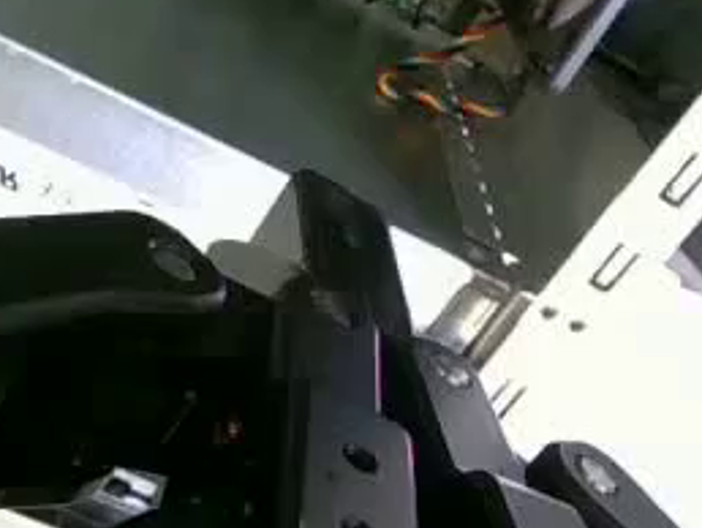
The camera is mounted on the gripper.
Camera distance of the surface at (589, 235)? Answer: 211 millimetres
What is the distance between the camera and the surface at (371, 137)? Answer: 262 millimetres
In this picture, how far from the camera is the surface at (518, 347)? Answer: 225 millimetres
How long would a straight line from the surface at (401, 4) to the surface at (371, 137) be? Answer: 102 millimetres
